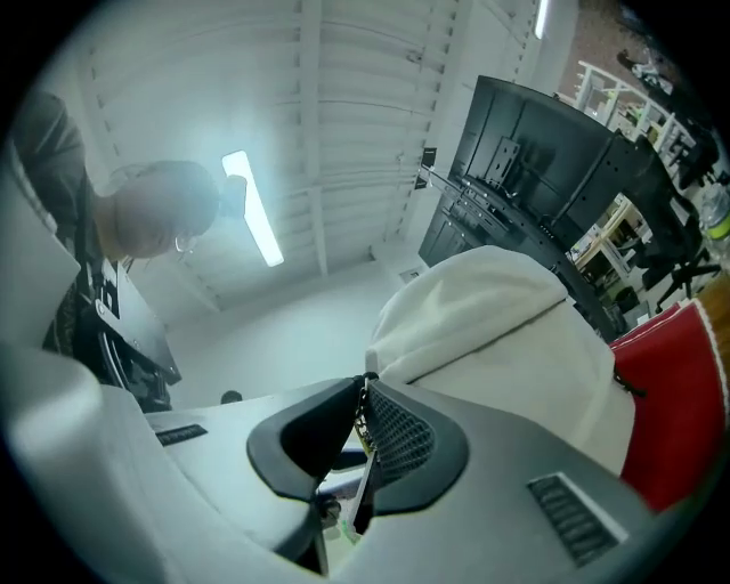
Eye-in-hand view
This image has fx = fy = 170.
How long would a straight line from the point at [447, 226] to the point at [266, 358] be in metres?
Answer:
approx. 2.57 m
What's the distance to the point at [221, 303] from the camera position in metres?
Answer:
approx. 2.46 m
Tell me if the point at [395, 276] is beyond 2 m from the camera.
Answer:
yes
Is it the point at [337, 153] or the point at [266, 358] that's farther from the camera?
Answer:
the point at [266, 358]
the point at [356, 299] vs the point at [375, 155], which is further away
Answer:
the point at [356, 299]
